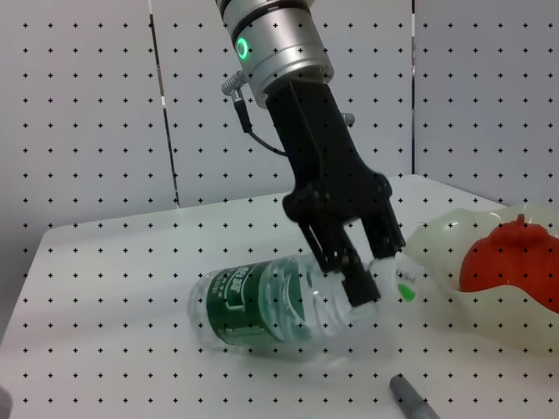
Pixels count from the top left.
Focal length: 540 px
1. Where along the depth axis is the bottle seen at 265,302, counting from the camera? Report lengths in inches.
13.9 inches
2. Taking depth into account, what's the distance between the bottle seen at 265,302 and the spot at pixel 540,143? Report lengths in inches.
18.0 inches
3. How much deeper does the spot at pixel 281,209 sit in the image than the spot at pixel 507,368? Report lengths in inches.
16.3 inches
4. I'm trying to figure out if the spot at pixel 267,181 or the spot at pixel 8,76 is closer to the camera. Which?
The spot at pixel 8,76
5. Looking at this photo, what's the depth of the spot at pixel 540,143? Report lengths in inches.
25.5 inches
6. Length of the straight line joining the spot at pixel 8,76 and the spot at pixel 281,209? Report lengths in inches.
16.4 inches
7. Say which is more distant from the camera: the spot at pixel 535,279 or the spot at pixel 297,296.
The spot at pixel 535,279
